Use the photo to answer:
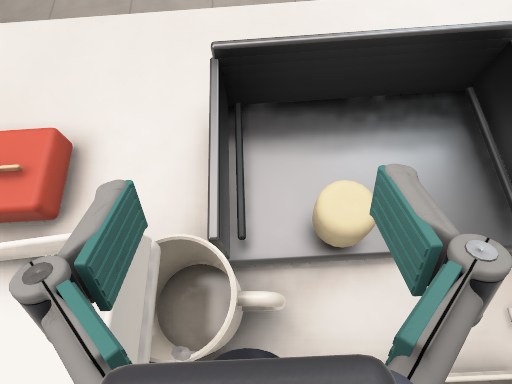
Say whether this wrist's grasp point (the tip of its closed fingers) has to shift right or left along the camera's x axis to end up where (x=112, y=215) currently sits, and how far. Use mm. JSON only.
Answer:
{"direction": "left", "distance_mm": 49}

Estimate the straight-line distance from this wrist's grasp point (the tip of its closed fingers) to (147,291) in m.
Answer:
0.121

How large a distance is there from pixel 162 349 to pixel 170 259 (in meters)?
0.071

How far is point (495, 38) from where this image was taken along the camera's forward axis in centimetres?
31.7

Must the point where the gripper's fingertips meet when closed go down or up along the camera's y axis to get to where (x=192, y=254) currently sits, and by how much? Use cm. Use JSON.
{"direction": "down", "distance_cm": 5.4}

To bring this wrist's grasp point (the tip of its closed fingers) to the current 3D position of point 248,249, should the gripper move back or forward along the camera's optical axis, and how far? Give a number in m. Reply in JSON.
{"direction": "forward", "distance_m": 0.186}

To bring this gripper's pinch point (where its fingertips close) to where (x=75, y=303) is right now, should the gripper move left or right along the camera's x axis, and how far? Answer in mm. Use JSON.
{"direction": "left", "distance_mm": 46}

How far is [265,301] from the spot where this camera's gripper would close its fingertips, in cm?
12.9

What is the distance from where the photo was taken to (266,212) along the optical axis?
0.337 metres

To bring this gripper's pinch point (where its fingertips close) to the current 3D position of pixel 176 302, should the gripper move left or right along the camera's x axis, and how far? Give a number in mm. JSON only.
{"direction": "left", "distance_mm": 76}

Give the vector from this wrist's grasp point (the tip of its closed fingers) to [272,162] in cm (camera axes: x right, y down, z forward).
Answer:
(1.8, -3.4, 22.4)

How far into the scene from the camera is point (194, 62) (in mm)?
442

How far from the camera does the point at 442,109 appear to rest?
37.9 cm

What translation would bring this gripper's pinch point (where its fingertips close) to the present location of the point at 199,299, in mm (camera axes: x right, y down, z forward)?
(-54, 101, 175)

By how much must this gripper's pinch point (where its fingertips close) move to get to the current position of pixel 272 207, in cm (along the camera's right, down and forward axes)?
(1.7, 1.5, 20.3)

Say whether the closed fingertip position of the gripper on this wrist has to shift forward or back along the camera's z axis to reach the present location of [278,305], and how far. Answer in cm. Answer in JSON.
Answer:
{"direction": "forward", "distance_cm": 10.9}

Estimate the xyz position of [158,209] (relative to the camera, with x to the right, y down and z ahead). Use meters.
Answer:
(-0.107, 0.019, 0.357)

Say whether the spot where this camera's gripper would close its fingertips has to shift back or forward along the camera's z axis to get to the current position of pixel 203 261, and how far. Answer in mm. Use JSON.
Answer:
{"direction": "forward", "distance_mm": 177}

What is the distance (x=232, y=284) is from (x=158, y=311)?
0.117 meters

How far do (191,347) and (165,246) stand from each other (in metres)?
0.105
